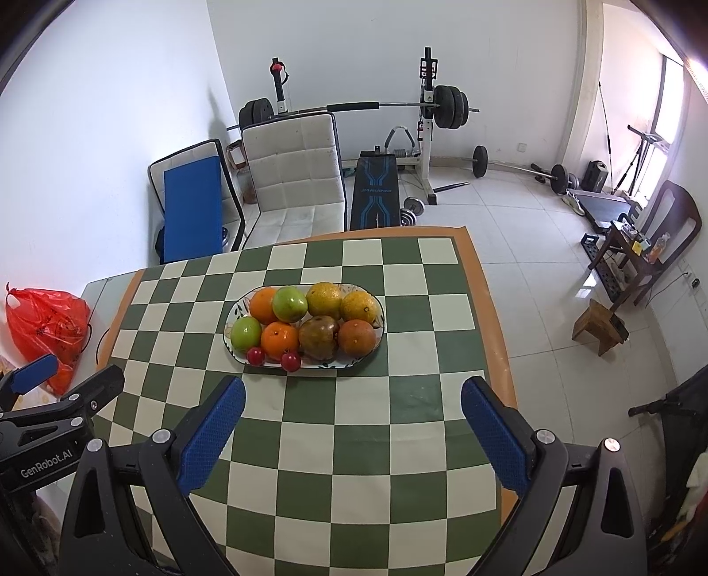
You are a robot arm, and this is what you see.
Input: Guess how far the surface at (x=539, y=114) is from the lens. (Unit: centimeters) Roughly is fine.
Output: 156 centimeters
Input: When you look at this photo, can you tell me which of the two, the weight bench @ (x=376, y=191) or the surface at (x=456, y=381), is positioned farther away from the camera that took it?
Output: the weight bench @ (x=376, y=191)
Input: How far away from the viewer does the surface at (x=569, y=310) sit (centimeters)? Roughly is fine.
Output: 121 centimeters
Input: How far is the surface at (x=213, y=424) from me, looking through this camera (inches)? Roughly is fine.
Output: 3 inches
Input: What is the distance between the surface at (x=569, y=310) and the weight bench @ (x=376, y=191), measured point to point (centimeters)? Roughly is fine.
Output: 140 centimeters
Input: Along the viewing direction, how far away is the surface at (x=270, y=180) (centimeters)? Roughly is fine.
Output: 108 centimeters
